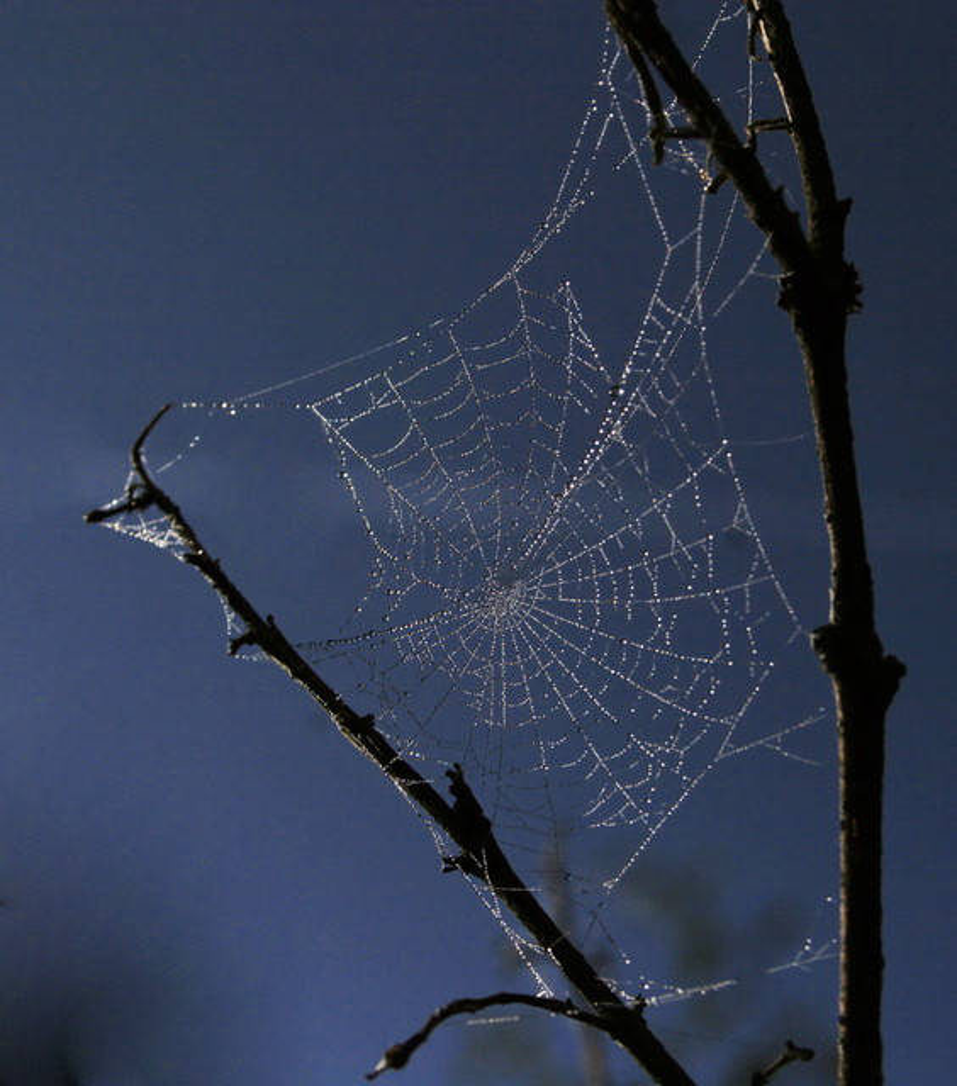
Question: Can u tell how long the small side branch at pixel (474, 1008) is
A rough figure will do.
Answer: 7 centimeters

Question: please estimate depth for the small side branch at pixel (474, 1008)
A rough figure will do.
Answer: 43 centimeters

